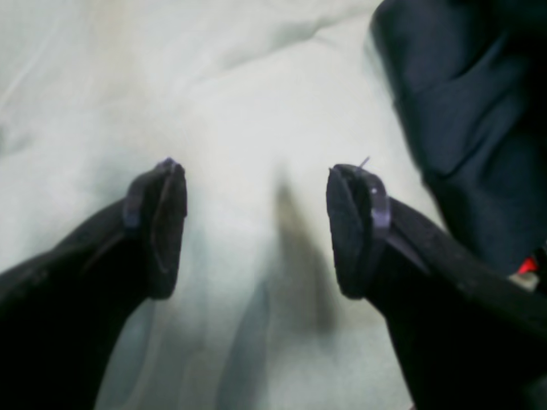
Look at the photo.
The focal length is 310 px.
In terms of depth, which comes first from the camera: pixel column 249, row 365 or pixel column 469, row 178?
Answer: pixel column 249, row 365
I want to know how far pixel column 223, row 113 is from the camera.
Answer: approx. 16.4 cm
is the camera less than 10 cm away from pixel column 192, row 66
Yes or no?
Answer: no
Tell me how far it is between pixel column 194, row 82 and pixel column 469, row 178.
Answer: approx. 16.8 cm
What's the distance from my viewpoint to pixel column 289, row 80?
Answer: approx. 17.7 cm
In this picture, how far from the camera is pixel column 506, row 101?
Answer: approx. 20.3 cm
Depth estimate for pixel column 194, row 82, please.
Answer: approx. 16.1 cm
Measure pixel column 506, row 101 to pixel column 249, row 365, straight line.
Answer: approx. 22.4 cm
